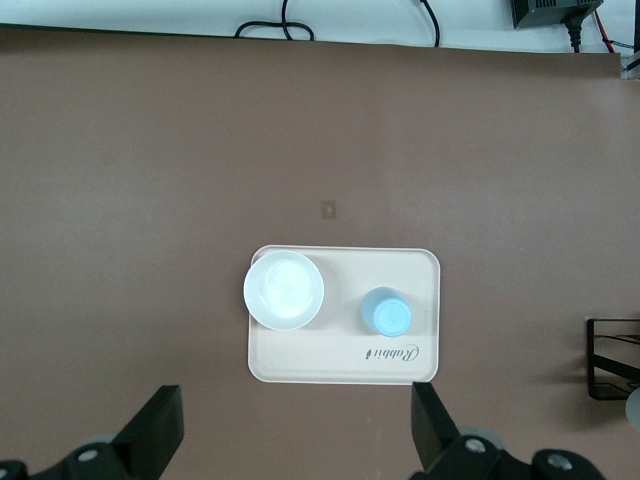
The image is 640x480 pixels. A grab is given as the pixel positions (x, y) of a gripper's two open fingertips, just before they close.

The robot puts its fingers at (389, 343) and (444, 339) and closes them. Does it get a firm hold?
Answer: No

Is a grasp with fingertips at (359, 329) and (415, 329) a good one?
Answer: Yes

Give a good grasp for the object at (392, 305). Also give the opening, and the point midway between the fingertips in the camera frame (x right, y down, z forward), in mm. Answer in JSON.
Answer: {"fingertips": [[369, 335], [403, 291]], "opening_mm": 81, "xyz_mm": [93, 102, 574]}

